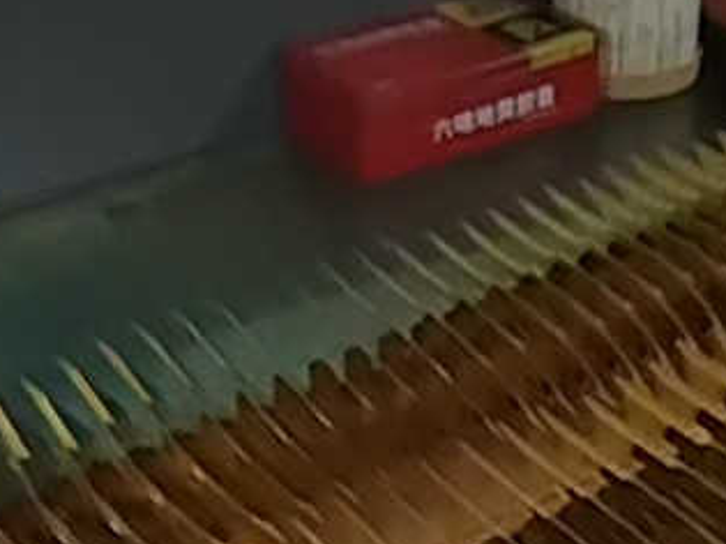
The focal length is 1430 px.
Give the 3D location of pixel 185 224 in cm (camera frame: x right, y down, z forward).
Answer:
(-9.8, -2.6, 79.3)

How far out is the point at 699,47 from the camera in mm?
891

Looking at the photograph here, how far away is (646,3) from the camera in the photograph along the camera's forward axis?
854mm

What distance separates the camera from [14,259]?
742 millimetres

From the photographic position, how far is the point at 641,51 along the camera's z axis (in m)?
0.87

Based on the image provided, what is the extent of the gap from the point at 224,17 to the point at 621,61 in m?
0.24

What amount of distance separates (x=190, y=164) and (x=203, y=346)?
0.21m

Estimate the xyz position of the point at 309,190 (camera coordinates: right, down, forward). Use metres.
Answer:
(-0.032, -0.050, 0.869)

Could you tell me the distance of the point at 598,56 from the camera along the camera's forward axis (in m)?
0.86

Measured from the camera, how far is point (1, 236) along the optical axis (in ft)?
2.50

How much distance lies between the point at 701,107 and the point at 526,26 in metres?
0.14

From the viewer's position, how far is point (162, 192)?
0.80m

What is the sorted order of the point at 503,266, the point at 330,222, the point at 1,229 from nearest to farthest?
the point at 503,266 → the point at 1,229 → the point at 330,222

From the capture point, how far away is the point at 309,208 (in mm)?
872

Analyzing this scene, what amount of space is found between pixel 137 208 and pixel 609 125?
29.9 cm

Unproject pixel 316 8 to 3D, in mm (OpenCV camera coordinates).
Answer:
(-27, -156, 844)

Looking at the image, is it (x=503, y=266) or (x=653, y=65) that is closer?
(x=503, y=266)

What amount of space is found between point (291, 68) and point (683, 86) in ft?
0.83

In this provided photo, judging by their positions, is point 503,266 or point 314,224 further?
point 314,224

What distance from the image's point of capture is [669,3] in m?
0.86

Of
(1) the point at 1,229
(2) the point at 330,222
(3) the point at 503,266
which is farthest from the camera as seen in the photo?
(2) the point at 330,222

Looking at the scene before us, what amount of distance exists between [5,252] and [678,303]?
38.5 centimetres
